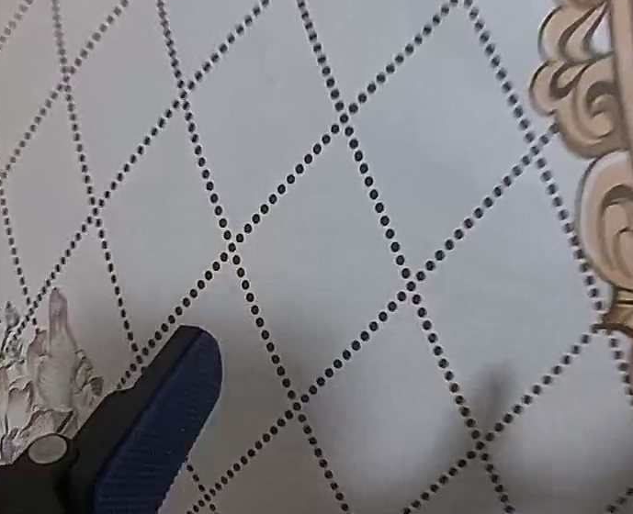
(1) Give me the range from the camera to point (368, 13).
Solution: 30.2 cm
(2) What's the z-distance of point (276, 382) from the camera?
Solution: 32.5 cm
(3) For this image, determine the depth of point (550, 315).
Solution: 28.1 cm
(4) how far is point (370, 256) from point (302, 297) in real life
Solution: 4.6 cm
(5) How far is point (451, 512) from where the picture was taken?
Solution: 30.1 cm
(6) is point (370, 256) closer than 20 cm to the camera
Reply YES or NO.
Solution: NO
